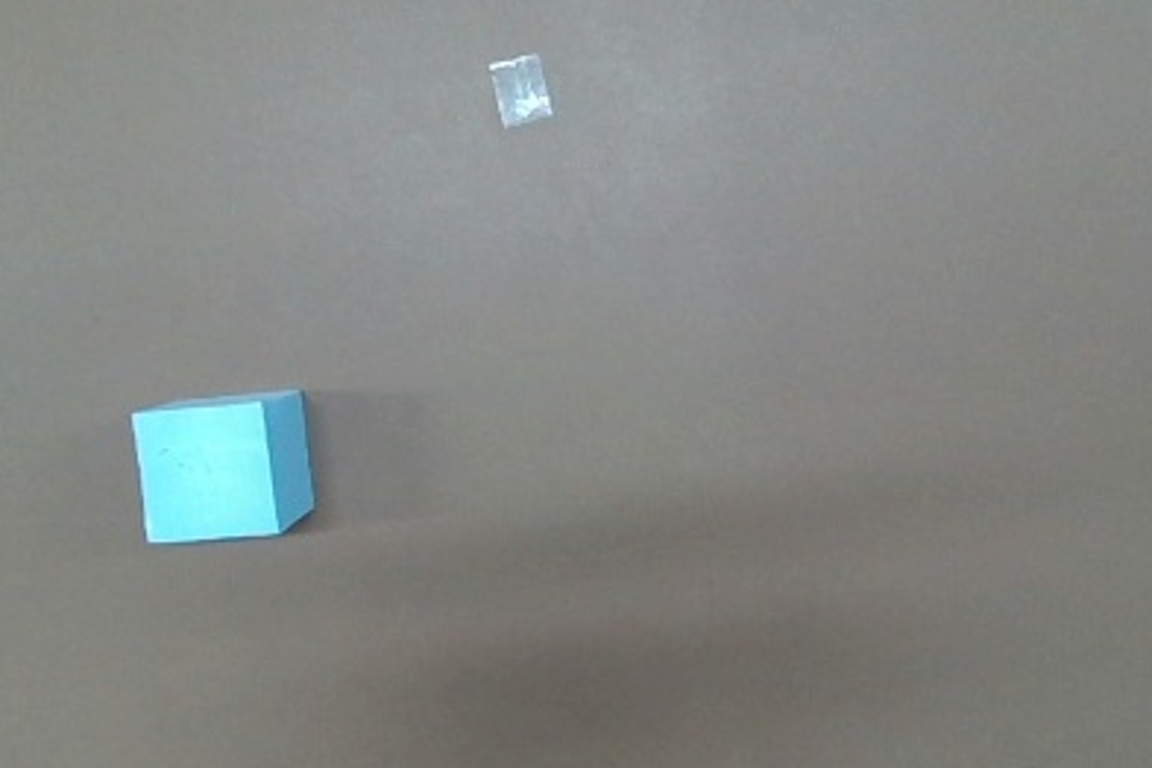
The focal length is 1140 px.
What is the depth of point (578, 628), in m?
0.568
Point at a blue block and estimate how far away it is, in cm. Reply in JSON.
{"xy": [224, 461], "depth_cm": 50.5}
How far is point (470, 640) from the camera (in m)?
0.572
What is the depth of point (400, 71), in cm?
53.7
